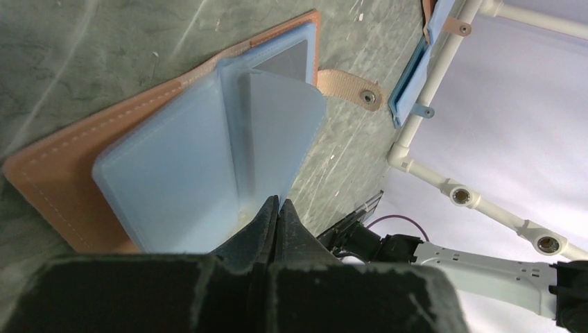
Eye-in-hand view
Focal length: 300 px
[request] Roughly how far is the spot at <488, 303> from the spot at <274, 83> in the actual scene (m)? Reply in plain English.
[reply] Approximately 0.872 m.
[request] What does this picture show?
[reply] A black gripper reaches toward an open brown and light blue wallet-like item on a grey surface, with white pipes and part of a robot arm off to the right.
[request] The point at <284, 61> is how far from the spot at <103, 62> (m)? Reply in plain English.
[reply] Roughly 0.091 m.
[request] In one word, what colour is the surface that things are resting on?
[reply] Grey
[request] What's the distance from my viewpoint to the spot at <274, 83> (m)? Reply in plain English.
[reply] 0.147 m.
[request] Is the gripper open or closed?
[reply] The gripper looks closed, or very nearly so.
